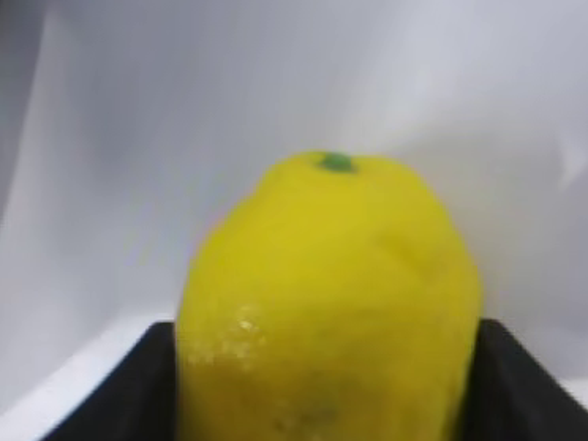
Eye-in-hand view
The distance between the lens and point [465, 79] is 13 centimeters.
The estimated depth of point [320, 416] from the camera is 10 centimeters.
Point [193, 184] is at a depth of 16 centimeters.
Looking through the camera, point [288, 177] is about 11 centimeters away.
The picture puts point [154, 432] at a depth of 9 centimeters.
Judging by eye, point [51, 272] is 19 centimeters from the camera.
